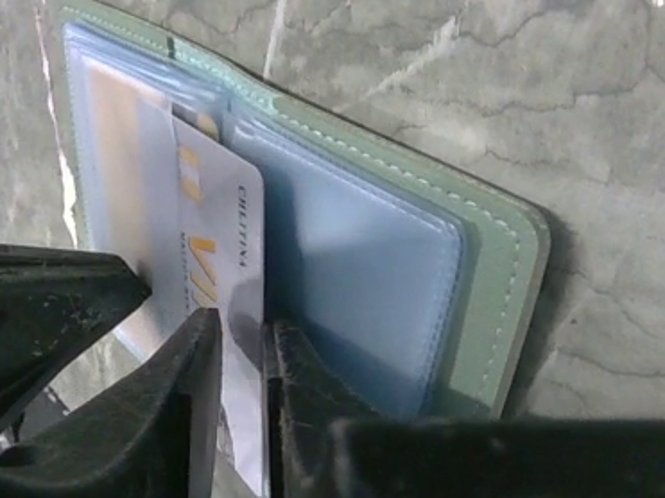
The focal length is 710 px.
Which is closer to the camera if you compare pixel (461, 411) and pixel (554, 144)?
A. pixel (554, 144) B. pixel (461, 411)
A

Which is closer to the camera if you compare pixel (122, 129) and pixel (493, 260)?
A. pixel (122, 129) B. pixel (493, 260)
B

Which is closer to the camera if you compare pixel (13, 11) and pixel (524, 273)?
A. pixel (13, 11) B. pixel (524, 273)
B

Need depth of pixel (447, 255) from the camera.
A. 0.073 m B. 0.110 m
B

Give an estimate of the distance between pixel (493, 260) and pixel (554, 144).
0.020 m

